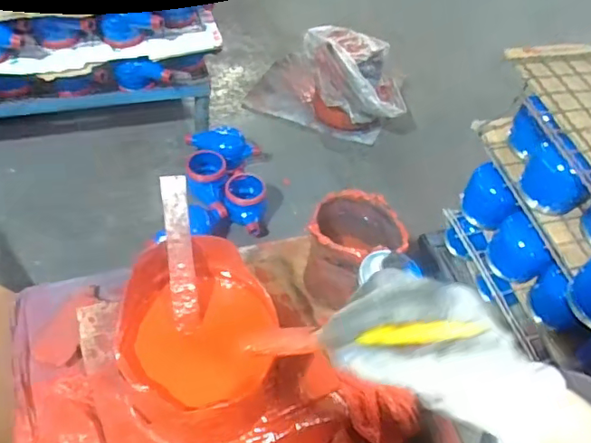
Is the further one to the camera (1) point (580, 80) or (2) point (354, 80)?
(2) point (354, 80)

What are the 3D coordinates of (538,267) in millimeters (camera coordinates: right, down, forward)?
(330, 62, 730)

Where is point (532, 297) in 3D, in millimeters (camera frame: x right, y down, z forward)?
(340, 110, 769)

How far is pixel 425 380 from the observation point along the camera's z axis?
0.332 m

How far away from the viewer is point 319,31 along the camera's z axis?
1234mm

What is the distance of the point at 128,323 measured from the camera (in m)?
0.537

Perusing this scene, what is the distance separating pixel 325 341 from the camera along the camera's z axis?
0.352 meters

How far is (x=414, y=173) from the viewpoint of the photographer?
53.97 inches

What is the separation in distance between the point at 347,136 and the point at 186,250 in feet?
2.700

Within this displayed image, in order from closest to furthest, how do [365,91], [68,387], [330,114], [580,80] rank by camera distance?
1. [68,387]
2. [580,80]
3. [365,91]
4. [330,114]

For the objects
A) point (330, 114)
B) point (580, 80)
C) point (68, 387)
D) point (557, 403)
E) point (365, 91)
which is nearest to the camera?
point (557, 403)

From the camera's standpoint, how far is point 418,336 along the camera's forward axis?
0.332 metres

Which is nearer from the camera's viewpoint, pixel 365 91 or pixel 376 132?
pixel 365 91

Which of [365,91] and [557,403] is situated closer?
[557,403]

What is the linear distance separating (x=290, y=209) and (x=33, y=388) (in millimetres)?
671

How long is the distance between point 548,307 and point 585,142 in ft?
0.768

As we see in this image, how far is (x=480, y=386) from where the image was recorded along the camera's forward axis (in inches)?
12.85

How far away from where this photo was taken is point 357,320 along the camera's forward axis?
346 millimetres

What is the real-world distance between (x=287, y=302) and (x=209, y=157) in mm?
509

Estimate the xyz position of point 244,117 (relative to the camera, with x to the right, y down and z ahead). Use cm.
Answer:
(-12.5, -25.8, 132.6)

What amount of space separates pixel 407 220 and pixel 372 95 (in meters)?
0.386

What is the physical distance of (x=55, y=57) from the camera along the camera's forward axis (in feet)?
3.411

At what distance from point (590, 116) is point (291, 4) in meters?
1.317
